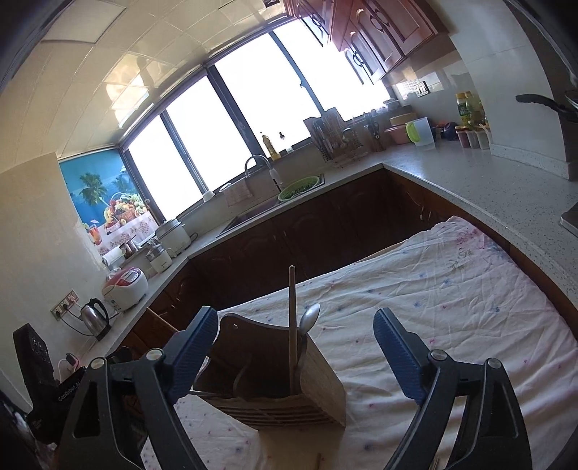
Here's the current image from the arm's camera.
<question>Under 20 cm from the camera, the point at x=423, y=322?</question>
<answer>No</answer>
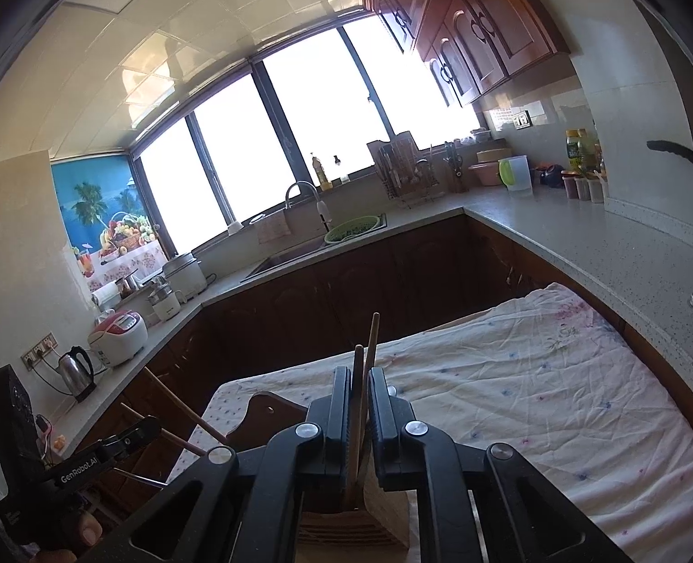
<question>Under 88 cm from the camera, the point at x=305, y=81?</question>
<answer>No</answer>
